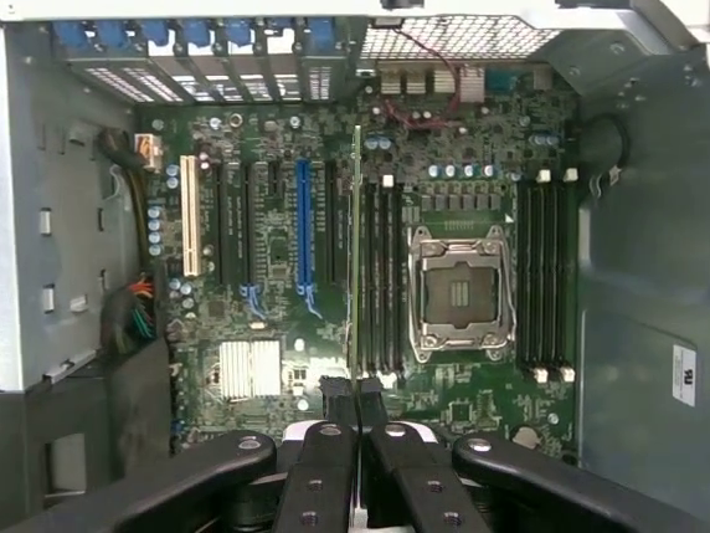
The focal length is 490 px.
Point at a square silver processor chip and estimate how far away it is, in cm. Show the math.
Pixel: (461, 277)
Endpoints: (459, 240), (462, 349)
Apparent size = √((462 − 459)² + (349 − 240)²) = 109 px
Real size ≈ 8.2 cm
Depth = focal length × real size ÷ apparent size = 490 × 8.2 ÷ 109 = 36.9 cm
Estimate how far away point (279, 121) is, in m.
0.359
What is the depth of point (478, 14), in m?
0.211
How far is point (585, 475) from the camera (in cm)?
8.9
